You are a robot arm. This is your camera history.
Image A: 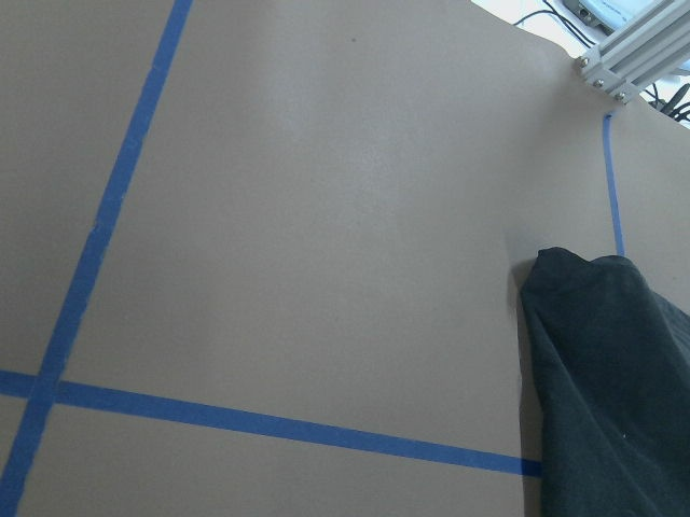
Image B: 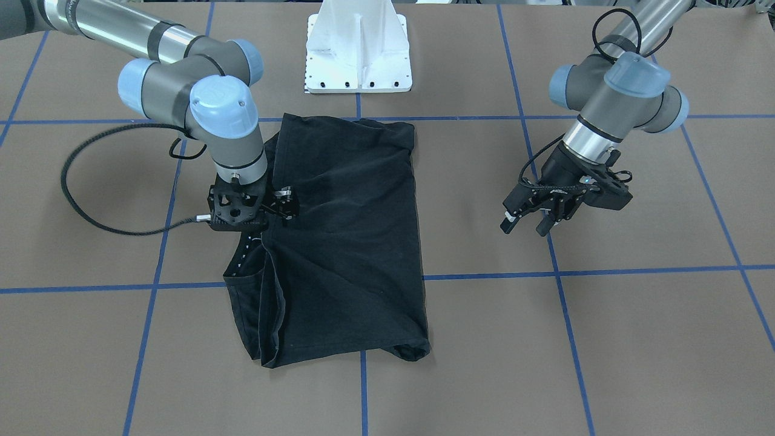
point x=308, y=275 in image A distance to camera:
0.297 m
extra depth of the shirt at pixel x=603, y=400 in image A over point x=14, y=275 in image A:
0.121 m
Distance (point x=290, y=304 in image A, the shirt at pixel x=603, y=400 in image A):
0.233 m
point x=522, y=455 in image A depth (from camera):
0.323 m
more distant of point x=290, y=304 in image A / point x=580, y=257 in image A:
Point x=580, y=257 in image A
